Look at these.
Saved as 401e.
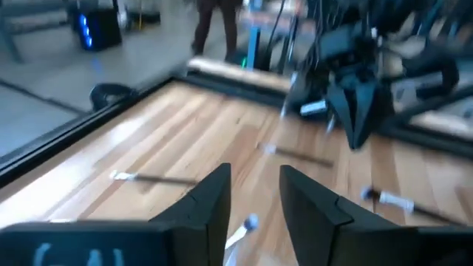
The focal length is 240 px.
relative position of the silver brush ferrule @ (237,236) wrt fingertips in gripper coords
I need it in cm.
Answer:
left by 1.1 centimeters, then down by 17.0 centimeters, then forward by 14.6 centimeters
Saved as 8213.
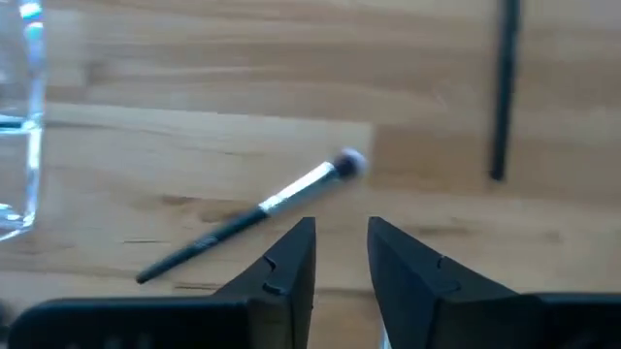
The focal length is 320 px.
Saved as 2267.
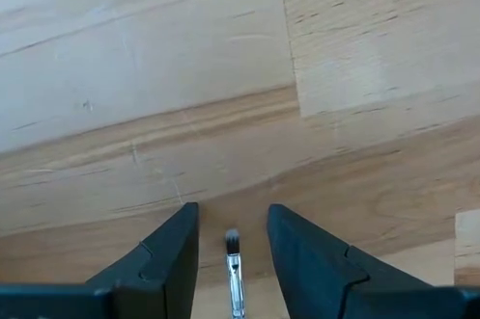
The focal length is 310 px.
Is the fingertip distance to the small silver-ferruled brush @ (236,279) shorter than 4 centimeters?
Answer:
yes
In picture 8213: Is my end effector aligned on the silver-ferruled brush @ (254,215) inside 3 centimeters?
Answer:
no
